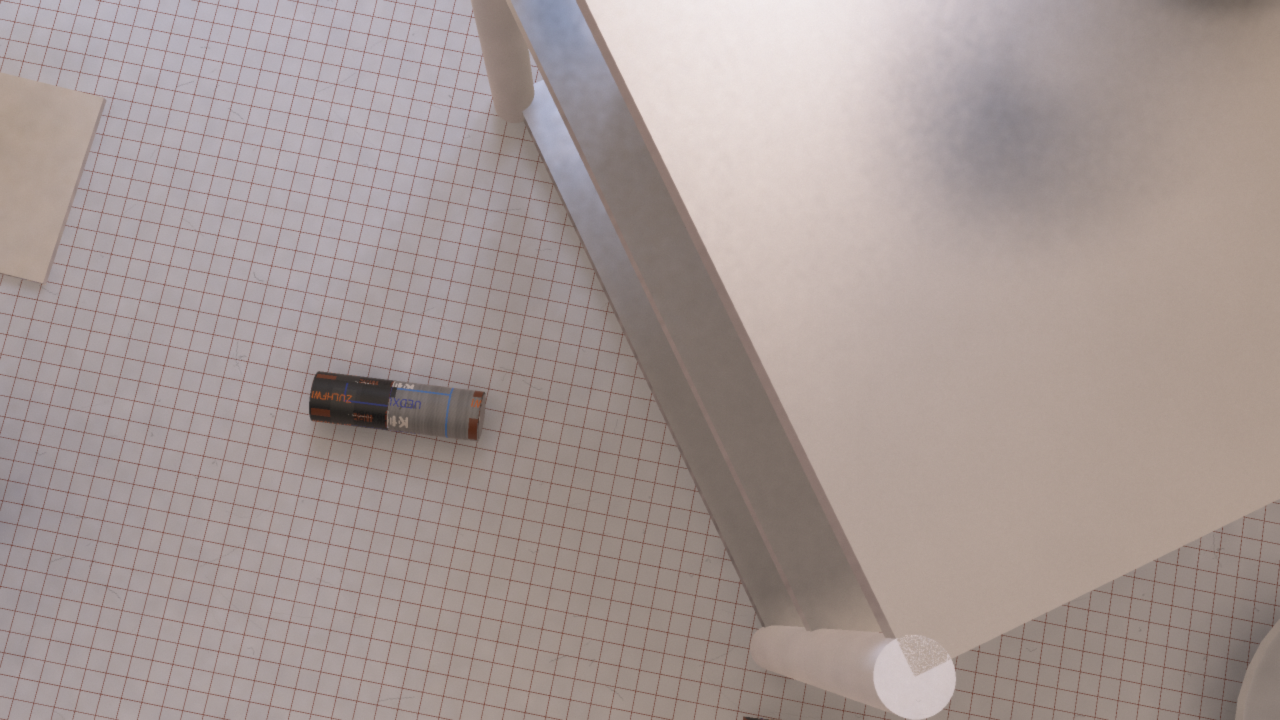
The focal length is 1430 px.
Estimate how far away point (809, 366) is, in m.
0.329
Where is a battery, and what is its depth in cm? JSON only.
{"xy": [397, 406], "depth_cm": 58.4}
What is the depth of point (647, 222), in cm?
47.1
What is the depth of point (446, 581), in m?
0.593
